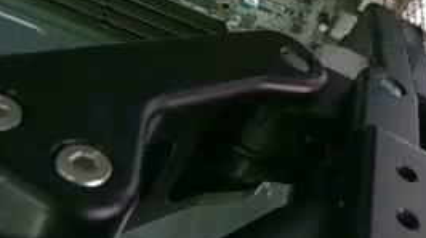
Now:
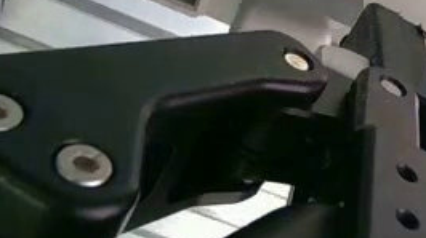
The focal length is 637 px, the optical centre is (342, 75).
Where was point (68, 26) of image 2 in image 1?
hidden
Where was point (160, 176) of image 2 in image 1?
on the gripper
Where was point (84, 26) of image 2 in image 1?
out of view
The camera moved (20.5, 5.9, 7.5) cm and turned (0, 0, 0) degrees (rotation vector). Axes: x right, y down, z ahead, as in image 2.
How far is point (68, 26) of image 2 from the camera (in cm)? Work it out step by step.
Same point in image 1: hidden, so can't triangulate
Depth ~ 35.6 cm
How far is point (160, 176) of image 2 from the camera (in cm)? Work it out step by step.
Same point in image 1: it moves with the camera, so can't triangulate
Depth ~ 10.1 cm
